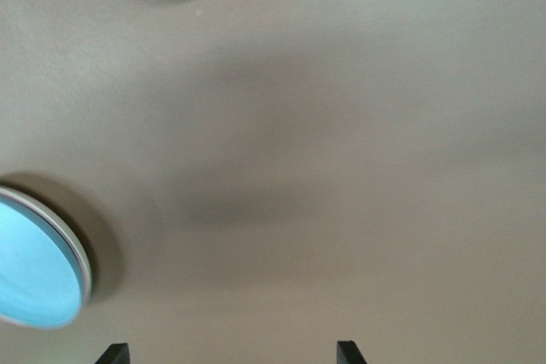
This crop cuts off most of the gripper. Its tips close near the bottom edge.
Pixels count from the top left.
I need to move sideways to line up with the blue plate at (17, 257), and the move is 25 centimeters left.
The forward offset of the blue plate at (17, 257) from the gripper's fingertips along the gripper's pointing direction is 22 centimeters.
